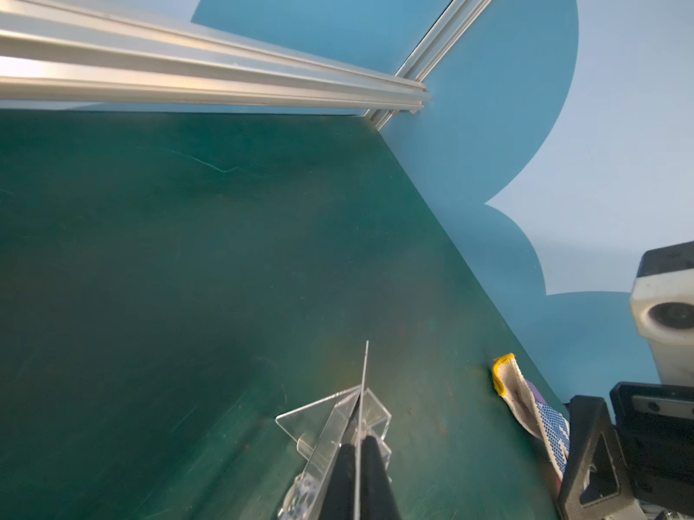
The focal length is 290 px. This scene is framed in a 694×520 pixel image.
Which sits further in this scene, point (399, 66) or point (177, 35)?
point (399, 66)

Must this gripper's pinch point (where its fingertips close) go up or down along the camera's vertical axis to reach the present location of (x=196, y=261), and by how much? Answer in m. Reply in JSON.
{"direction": "up", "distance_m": 0.058}

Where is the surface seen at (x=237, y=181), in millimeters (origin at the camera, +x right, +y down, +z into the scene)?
(-105, -68, 289)

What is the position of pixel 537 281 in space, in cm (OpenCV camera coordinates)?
(38.5, 4.3, 57.6)

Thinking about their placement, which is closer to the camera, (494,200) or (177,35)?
(177,35)

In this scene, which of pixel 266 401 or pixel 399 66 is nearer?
pixel 266 401

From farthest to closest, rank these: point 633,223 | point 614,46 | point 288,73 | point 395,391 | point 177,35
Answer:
point 633,223, point 614,46, point 395,391, point 288,73, point 177,35

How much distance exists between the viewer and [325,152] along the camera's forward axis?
1.372 feet

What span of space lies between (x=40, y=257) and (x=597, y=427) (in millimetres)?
349

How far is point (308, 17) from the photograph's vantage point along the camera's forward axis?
30.8cm

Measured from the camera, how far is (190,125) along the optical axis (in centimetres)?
28.6

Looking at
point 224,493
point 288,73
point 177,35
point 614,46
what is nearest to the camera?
point 224,493

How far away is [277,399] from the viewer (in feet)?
0.687

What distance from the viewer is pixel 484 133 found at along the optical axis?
54.6cm

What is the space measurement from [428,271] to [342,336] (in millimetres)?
226

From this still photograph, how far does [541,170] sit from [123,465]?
642mm

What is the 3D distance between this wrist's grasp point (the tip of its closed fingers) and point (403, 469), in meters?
0.205

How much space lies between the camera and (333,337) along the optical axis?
10.65 inches

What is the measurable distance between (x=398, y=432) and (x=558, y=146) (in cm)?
50.8

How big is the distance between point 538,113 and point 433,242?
0.260m

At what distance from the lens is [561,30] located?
458 mm

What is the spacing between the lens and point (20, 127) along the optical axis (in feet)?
0.645

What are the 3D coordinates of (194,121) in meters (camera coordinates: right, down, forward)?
(-0.143, -0.120, 0.292)

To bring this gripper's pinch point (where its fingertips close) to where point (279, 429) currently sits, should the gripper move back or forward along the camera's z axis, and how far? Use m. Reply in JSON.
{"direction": "forward", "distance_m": 0.111}

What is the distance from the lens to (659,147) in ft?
1.439

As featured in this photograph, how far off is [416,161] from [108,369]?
0.589 meters

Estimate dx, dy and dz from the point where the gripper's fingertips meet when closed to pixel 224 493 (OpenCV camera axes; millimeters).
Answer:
(-74, 69, 74)
